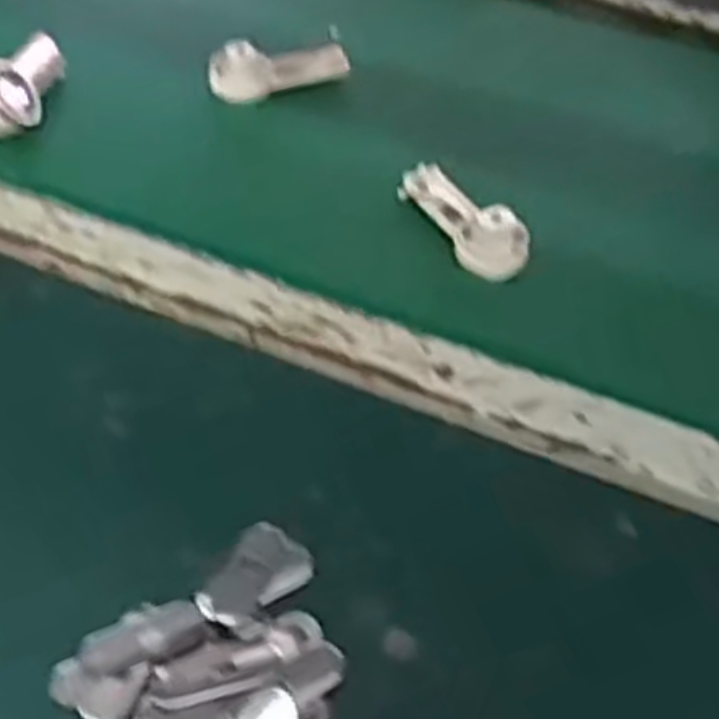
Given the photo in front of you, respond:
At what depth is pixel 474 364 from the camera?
580 millimetres

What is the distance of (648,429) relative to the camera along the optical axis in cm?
55.3

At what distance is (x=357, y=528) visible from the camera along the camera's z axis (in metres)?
0.52

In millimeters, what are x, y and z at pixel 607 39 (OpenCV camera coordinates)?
(191, -246, 872)

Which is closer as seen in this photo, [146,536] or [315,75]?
[146,536]

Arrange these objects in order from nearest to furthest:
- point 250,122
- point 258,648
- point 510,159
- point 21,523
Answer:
point 258,648
point 21,523
point 250,122
point 510,159

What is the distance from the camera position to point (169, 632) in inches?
18.15

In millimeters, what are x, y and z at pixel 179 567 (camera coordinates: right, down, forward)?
(-80, 91, 511)

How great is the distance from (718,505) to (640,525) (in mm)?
42

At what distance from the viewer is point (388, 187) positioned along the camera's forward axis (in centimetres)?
68.0

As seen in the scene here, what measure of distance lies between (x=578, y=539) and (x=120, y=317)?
25.3 cm

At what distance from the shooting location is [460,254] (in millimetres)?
646

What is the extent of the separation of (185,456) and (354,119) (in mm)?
280

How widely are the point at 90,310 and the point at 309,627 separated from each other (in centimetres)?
21.5

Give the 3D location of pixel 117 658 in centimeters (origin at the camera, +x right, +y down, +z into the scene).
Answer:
(-9.4, 11.6, 45.2)

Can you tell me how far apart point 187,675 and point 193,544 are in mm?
80

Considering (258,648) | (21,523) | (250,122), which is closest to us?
(258,648)

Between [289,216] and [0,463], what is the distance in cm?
27.1

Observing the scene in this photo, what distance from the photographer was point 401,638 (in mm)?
473

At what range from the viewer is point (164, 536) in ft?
1.70

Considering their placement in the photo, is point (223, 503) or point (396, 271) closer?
point (223, 503)

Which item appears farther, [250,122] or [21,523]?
[250,122]

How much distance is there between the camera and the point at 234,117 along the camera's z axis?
74.0 cm
